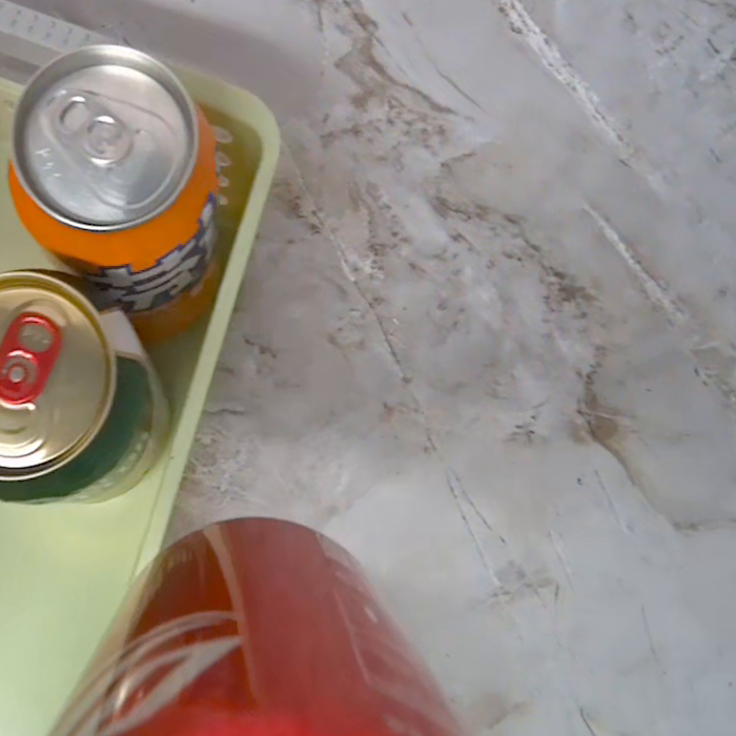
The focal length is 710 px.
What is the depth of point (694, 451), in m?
0.323
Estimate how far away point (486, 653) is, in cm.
30.5
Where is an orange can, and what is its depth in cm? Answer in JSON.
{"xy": [114, 138], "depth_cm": 20.8}
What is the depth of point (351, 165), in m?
0.334
